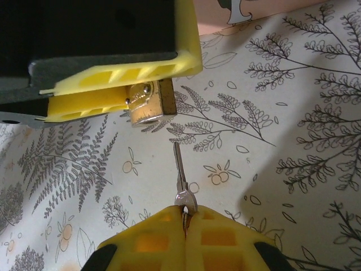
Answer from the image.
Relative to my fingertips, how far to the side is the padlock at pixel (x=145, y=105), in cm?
1.6 cm to the left.

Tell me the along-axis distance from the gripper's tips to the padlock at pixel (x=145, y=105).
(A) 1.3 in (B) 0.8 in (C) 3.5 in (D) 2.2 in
(B)

